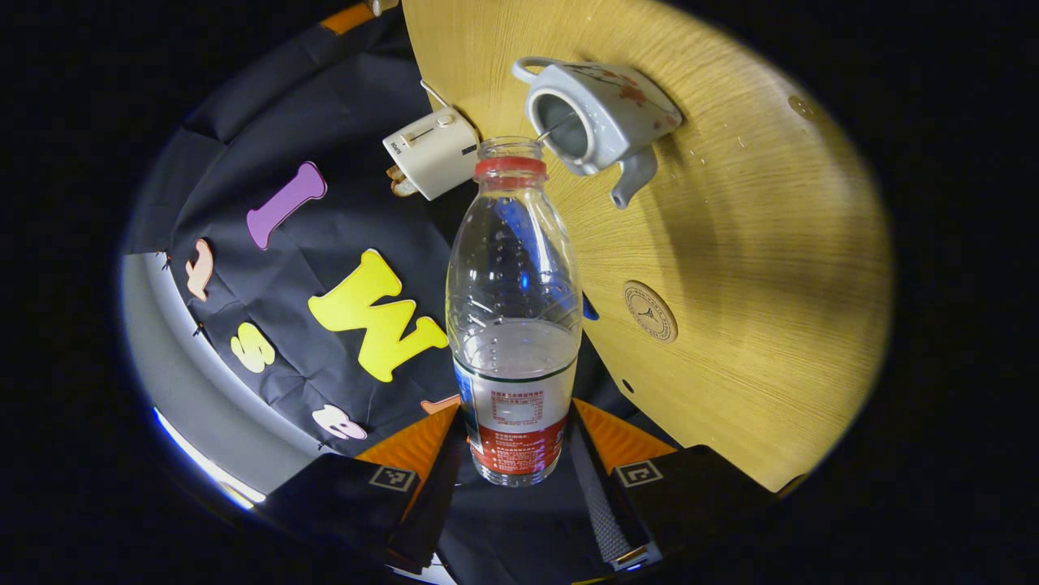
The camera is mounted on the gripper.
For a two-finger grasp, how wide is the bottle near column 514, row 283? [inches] 2.2 in.
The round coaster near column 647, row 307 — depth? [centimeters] 30.6 cm.
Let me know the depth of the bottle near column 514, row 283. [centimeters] 9.5 cm.
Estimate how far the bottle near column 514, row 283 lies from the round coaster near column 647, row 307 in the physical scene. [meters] 0.270 m.
